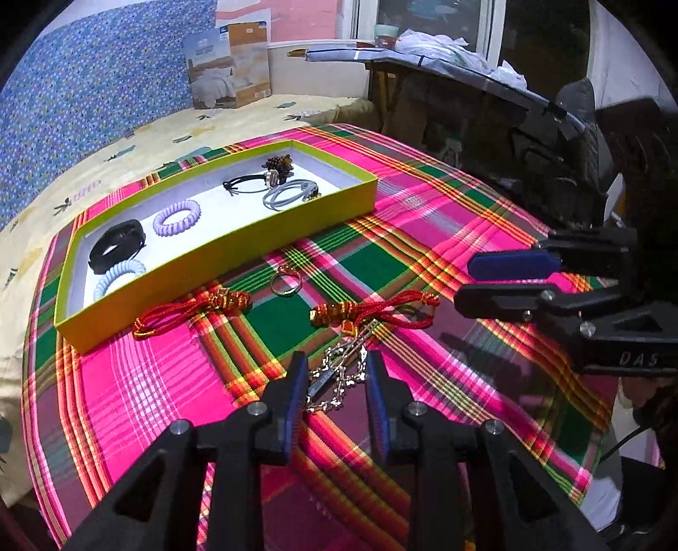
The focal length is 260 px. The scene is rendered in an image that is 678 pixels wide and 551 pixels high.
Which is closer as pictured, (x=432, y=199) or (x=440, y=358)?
(x=440, y=358)

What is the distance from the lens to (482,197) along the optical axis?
285mm

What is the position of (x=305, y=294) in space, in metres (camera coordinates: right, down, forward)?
(-0.019, 0.002, 0.165)

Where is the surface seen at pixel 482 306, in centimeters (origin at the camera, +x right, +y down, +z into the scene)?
(7.1, 0.8, 11.2)

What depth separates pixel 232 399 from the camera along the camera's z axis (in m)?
0.117

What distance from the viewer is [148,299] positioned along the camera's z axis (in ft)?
0.445

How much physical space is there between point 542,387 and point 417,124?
4.367 feet

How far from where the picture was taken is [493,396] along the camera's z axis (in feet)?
0.394

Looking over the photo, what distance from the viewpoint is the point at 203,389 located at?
11.8 cm

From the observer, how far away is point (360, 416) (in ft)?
0.381

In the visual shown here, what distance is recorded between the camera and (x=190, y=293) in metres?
0.158

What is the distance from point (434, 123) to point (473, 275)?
132.3cm

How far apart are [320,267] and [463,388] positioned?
0.400 feet

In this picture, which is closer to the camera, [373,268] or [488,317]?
[488,317]

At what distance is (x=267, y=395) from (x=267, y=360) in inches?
1.87

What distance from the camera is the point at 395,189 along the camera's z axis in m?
0.268

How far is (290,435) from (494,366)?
12.8 centimetres

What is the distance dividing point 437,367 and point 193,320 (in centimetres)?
15.0

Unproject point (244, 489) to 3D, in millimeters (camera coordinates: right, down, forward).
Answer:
(-22, 47, 46)

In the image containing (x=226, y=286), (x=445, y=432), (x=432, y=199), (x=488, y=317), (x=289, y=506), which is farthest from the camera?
(x=432, y=199)

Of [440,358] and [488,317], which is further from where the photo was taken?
[440,358]

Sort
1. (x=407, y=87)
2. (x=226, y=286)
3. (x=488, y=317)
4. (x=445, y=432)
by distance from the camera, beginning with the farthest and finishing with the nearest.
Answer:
(x=407, y=87) > (x=226, y=286) > (x=488, y=317) > (x=445, y=432)

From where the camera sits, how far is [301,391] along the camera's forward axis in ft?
0.318
